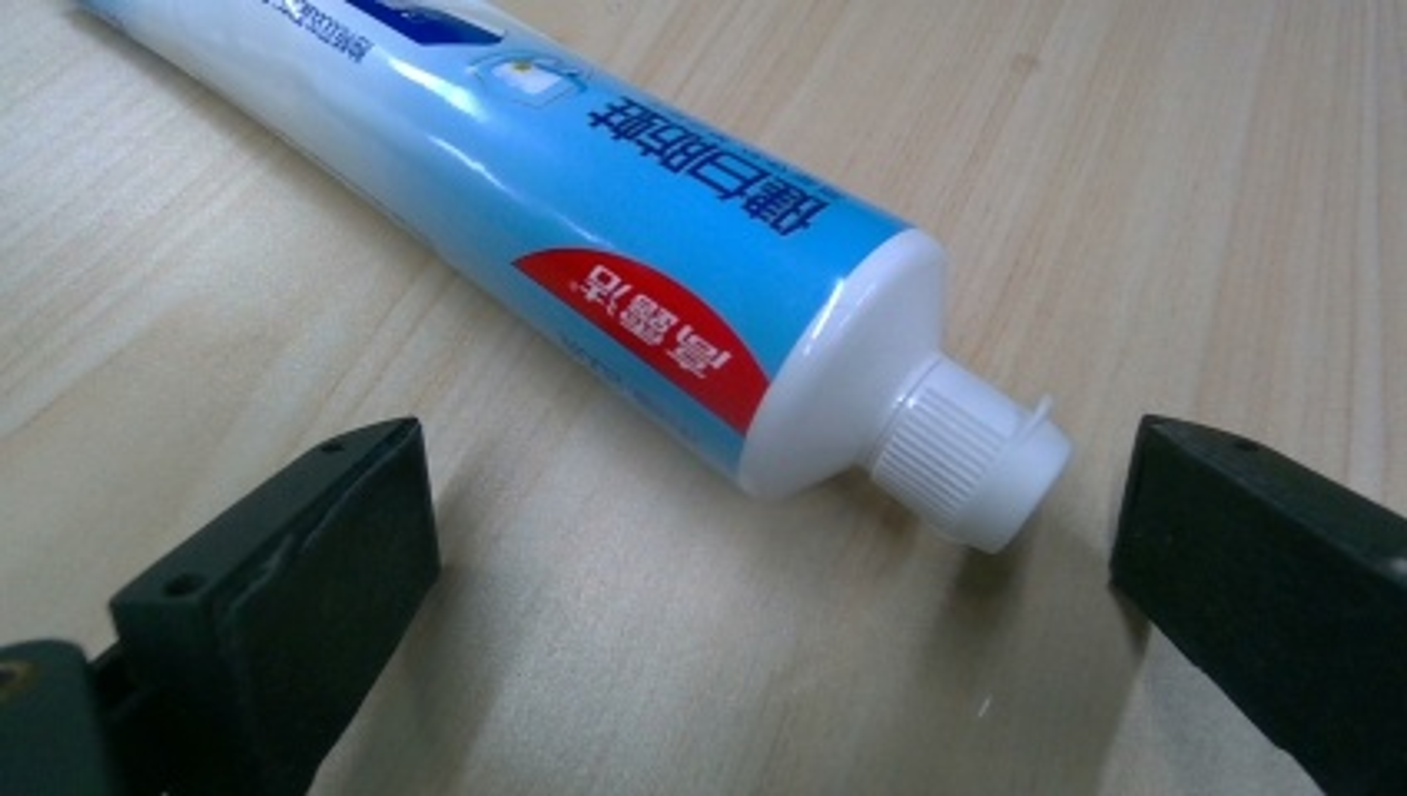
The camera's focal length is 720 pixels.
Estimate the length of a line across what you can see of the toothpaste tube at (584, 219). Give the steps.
True size ~ 3.2 cm
Edge pixels: (518, 310), (667, 107)
Apparent size = sqrt((667 - 518)**2 + (310 - 107)**2) = 252 px
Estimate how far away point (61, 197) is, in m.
0.128
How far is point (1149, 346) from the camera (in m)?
0.114
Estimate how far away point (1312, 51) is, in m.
0.149
